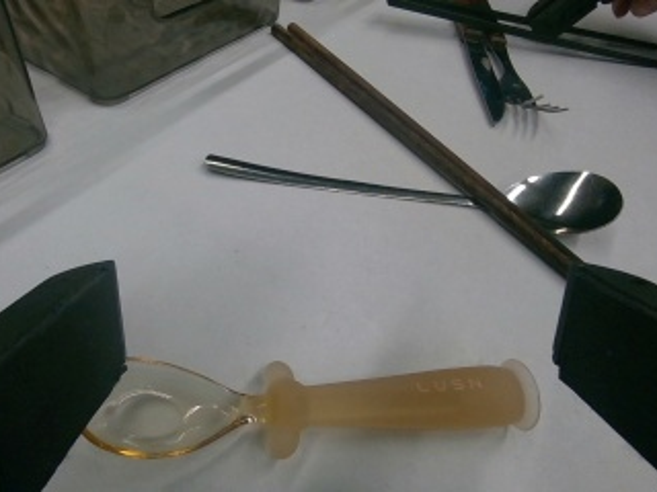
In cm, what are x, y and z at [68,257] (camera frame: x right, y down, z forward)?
(-9.2, 0.4, 15.1)

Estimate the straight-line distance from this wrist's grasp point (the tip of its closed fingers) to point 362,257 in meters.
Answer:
0.065

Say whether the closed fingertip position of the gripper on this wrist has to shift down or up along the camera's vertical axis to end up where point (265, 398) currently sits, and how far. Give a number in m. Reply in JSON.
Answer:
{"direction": "down", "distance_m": 0.036}

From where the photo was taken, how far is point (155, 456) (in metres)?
0.115

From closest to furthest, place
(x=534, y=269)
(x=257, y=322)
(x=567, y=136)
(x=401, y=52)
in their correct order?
(x=257, y=322) → (x=534, y=269) → (x=567, y=136) → (x=401, y=52)

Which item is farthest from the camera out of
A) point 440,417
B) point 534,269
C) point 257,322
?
point 534,269

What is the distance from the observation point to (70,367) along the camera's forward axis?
0.064m

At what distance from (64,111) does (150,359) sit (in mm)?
137

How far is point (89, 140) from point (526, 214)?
0.197 meters

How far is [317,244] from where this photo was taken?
0.178 meters

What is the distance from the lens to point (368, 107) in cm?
24.3

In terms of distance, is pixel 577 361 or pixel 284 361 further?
pixel 284 361

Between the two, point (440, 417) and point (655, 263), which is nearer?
point (440, 417)

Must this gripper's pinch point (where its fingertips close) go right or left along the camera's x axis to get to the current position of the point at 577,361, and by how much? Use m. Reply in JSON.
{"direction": "right", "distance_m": 0.043}

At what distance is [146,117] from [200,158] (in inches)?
1.52

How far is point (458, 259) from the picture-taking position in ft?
0.615

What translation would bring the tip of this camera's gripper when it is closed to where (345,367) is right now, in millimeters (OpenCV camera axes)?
(4, 32, 32)

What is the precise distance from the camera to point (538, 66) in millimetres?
326

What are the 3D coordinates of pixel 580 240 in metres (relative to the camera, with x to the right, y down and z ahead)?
(0.114, -0.002, 0.210)

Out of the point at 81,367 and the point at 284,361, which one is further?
the point at 284,361

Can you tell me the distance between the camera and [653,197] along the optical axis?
0.245 m

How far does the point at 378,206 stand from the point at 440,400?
0.094 m

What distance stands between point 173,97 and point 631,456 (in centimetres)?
23.8

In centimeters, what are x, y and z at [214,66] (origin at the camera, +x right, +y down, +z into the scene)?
(-6.5, -10.2, 24.8)

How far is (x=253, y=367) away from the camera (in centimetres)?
14.0

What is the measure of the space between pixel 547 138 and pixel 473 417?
0.193 meters

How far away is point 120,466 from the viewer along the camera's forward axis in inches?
4.46
